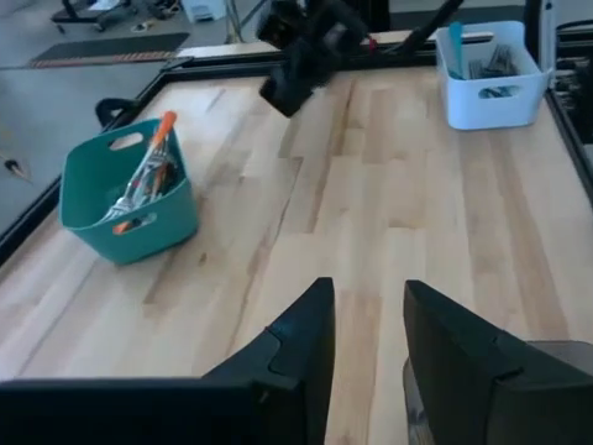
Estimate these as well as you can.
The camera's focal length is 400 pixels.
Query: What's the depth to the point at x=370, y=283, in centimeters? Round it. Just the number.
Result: 41
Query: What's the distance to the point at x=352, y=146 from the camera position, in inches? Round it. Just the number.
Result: 23
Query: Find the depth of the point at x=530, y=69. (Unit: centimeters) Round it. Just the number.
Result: 57
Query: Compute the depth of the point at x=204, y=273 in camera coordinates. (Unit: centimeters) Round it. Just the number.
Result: 47
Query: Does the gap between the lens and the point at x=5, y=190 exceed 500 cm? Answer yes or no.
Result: no
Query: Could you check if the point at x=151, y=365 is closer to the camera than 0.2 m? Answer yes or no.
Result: no
